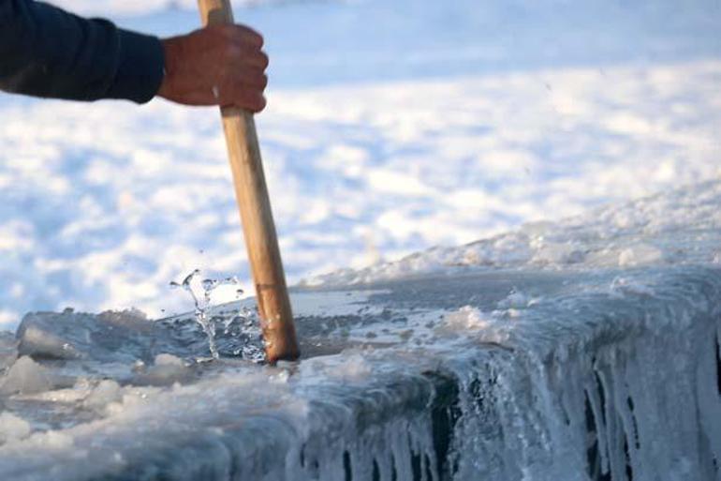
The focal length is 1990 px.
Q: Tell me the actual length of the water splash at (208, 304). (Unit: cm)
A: 14 cm
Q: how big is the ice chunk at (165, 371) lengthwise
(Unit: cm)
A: 6 cm
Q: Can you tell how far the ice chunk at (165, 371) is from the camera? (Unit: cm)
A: 226 cm
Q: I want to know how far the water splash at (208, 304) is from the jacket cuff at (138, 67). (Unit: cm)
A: 52 cm
